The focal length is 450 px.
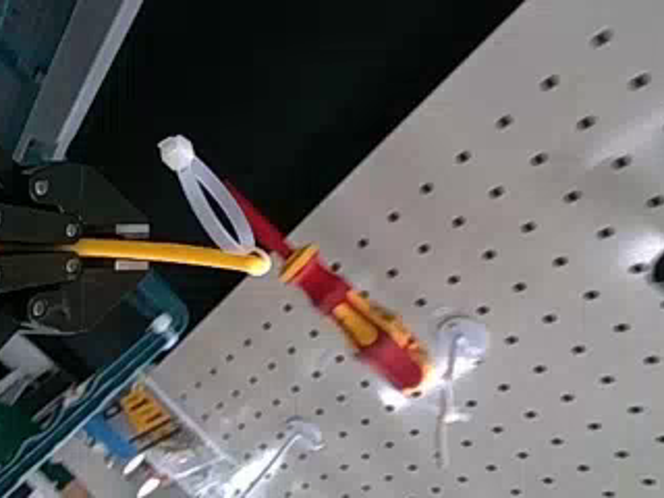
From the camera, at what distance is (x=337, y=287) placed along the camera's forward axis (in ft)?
0.770

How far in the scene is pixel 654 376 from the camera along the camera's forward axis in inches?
11.69

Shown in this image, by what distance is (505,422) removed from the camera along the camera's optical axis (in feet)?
1.147

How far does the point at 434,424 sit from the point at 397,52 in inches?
11.56

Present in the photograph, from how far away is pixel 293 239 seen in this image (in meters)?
0.344

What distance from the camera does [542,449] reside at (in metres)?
0.348

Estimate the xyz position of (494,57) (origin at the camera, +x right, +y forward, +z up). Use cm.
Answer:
(9.2, 25.3, 10.9)

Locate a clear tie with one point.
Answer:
[210, 204]

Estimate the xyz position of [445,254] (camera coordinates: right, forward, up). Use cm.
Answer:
(7.8, 31.0, -0.4)

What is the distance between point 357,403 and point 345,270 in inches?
5.07

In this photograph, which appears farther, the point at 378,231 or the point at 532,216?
the point at 378,231

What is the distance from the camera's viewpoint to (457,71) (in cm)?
26.4

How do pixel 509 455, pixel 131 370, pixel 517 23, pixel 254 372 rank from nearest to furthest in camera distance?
pixel 131 370 → pixel 517 23 → pixel 509 455 → pixel 254 372

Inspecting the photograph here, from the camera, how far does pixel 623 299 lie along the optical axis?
284mm

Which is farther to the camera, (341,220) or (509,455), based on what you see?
(509,455)

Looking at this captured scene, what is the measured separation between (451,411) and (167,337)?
23.3 centimetres

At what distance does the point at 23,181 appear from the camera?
112mm

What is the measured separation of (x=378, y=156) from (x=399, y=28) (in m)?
0.098
